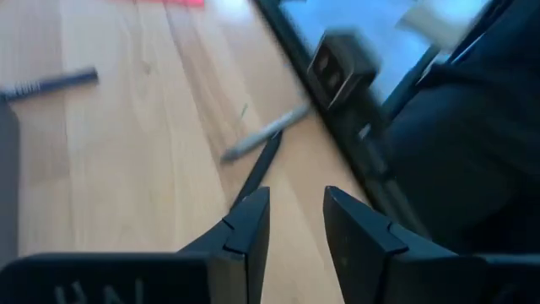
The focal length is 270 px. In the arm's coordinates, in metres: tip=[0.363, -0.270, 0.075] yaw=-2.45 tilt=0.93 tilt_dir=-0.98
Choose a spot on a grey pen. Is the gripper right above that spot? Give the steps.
Grey pen: pixel (266, 133)
Spot straight below the gripper: (271, 252)
Error right in the image ≈ -0.005 m
Error up in the image ≈ 0.091 m
Image right, in the arm's axes = (cos(yaw), sin(yaw)) = (cos(-2.45), sin(-2.45)) = (-0.770, -0.638)
Image up, in the arm's axes = (-sin(yaw), cos(yaw)) = (0.638, -0.770)
Move = error right · image right + error up · image up = -0.005 · (-0.770, -0.638) + 0.091 · (0.638, -0.770) = (0.062, -0.067) m
New position = tip + move = (0.363, -0.270) + (0.062, -0.067) = (0.425, -0.337) m
Distance to move = √(0.062² + (-0.067)²) = 0.091 m
Lined up (within 0.02 m)? 0.091 ≥ 0.02, so no
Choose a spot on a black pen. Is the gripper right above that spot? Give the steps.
Black pen: pixel (256, 172)
Spot straight below the gripper: (271, 252)
Error right in the image ≈ -0.012 m
Error up in the image ≈ 0.055 m
Image right, in the arm's axes = (cos(yaw), sin(yaw)) = (cos(-2.45), sin(-2.45)) = (-0.770, -0.638)
Image up, in the arm's axes = (-sin(yaw), cos(yaw)) = (0.638, -0.770)
Move = error right · image right + error up · image up = -0.012 · (-0.770, -0.638) + 0.055 · (0.638, -0.770) = (0.044, -0.035) m
New position = tip + move = (0.363, -0.270) + (0.044, -0.035) = (0.407, -0.305) m
Distance to move = √(0.044² + (-0.035)²) = 0.056 m
Lined up (within 0.02 m)? 0.056 ≥ 0.02, so no
